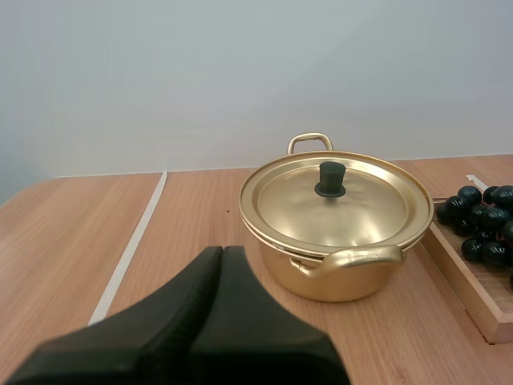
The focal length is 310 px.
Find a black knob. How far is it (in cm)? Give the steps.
Location: (332, 172)
Opposite edges: (330, 161), (330, 196)
Span in pixels = 196 - 161 = 35 px
Real span ≈ 3.2 cm
Distance = focal length · real span / span in pixels = 310 · 3.2 / 35 = 28.3 cm
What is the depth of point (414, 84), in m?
0.441
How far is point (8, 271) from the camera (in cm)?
33.0
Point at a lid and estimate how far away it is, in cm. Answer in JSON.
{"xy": [316, 204], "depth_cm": 27.4}
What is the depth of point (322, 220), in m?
0.258
